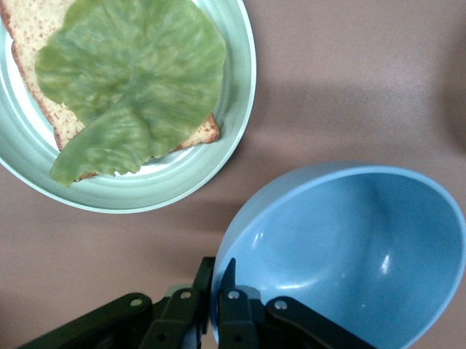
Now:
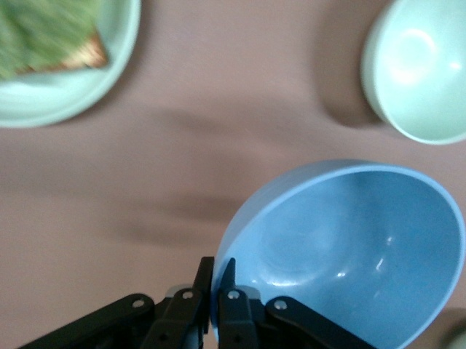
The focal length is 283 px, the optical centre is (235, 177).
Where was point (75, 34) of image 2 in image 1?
[194, 116]
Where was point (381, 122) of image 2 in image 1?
out of view
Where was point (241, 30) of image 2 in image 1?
[358, 75]
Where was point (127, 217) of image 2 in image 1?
hidden
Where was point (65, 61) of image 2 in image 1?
[184, 143]
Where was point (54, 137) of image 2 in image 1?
[168, 211]
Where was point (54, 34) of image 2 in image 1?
[174, 119]
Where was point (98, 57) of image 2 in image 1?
[213, 131]
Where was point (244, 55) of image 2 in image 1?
[363, 101]
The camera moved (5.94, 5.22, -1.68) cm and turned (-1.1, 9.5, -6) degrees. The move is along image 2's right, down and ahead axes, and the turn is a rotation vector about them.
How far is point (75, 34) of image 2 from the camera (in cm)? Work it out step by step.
In image 1: (194, 116)
Lens distortion: small
Without the rotation = (194, 116) rotated by (1.1, -9.5, 6) degrees = (152, 101)
Shift in x = 152 - 75 = 77 px
Pixels from centre = 152 - 235 = -83 px
Depth = (focal length * move right - pixels from centre * move ahead) / shift = (283 * 5.94 - (-83) * (-1.68)) / 77 = (1681.02 - 139.44) / 77 = 1541.58 / 77 = 20.0 cm
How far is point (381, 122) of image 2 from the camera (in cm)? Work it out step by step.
In image 1: out of view, so can't triangulate
Estimated depth ~ 28.4 cm
